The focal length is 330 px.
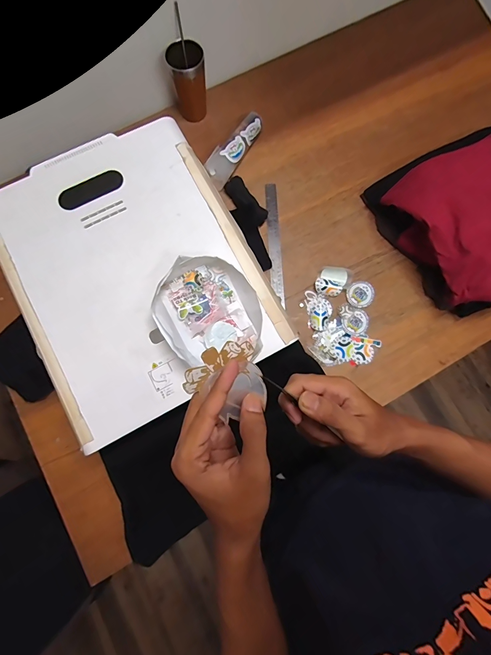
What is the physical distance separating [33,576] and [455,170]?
73.67 inches

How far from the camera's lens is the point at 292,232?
767 mm

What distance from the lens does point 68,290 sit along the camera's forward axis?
568 mm

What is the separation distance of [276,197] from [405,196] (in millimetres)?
285

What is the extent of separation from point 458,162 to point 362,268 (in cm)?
28.4

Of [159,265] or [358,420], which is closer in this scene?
[358,420]

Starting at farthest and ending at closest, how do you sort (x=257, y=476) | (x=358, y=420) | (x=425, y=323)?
(x=425, y=323)
(x=358, y=420)
(x=257, y=476)

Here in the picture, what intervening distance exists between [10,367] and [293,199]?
0.73 m

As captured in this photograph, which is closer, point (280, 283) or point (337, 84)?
point (280, 283)

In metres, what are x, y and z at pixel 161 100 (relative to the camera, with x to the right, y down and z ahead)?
(-0.214, -0.577, 0.833)

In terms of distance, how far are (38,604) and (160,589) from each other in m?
0.44

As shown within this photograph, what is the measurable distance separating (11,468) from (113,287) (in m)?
0.78

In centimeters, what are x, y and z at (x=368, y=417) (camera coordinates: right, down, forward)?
(11.4, 8.3, 30.4)

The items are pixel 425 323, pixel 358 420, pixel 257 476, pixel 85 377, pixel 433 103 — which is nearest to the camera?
pixel 257 476

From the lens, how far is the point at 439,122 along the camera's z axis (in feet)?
2.66

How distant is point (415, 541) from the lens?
312 mm

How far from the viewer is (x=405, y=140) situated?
81.6 centimetres

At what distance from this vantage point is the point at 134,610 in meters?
1.31

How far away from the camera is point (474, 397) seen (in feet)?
4.88

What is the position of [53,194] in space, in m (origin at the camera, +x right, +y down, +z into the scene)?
(-0.349, -0.241, 0.596)

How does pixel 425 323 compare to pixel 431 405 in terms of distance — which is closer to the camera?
pixel 425 323

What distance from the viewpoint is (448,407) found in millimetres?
1460

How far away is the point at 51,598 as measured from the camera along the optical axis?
1.27 meters
